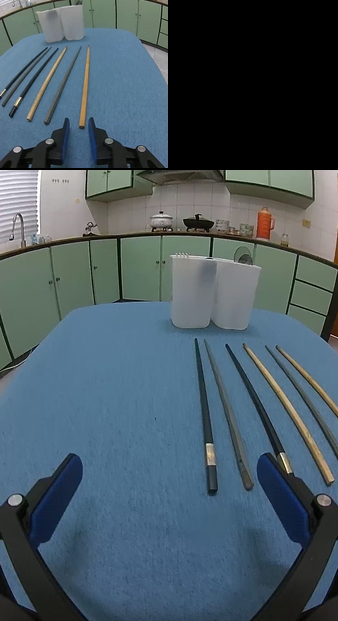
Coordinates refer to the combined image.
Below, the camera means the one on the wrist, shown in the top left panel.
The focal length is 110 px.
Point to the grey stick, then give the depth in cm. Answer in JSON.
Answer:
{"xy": [62, 85], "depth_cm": 18.5}

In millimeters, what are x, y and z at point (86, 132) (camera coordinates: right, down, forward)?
(3, 59, 123)

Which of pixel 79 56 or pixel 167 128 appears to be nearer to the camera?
pixel 167 128

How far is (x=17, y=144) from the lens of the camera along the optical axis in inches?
4.34

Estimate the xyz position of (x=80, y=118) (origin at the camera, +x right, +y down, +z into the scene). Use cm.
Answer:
(-0.4, 4.4, 13.5)

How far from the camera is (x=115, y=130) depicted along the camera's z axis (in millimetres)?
121

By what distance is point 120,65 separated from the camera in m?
0.220

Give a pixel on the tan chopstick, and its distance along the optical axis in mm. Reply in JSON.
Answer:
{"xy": [85, 89], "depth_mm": 172}

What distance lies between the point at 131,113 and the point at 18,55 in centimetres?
39.5

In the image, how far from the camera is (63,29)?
1.098ft

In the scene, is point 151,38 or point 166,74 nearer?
point 166,74

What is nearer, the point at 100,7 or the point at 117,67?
the point at 117,67

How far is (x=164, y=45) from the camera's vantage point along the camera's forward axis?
128.2cm

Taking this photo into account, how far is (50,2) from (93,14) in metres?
0.803

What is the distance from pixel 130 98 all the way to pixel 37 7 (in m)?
1.824

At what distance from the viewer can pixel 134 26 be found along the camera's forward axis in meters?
1.433

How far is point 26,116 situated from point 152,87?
219 millimetres

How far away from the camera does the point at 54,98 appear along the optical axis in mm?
162

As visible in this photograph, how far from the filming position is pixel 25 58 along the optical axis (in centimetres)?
30.1
